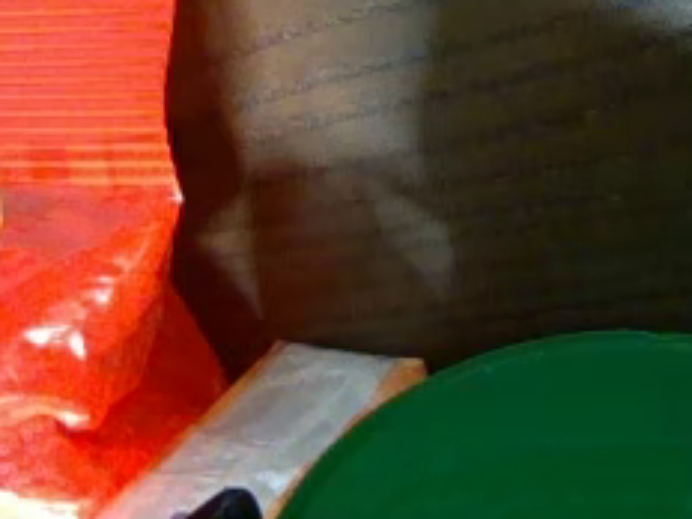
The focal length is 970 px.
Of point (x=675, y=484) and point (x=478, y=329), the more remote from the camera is point (x=478, y=329).
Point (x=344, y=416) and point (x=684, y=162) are 5 cm apart.
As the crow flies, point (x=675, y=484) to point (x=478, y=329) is 5 cm.
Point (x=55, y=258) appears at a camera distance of 12 cm.
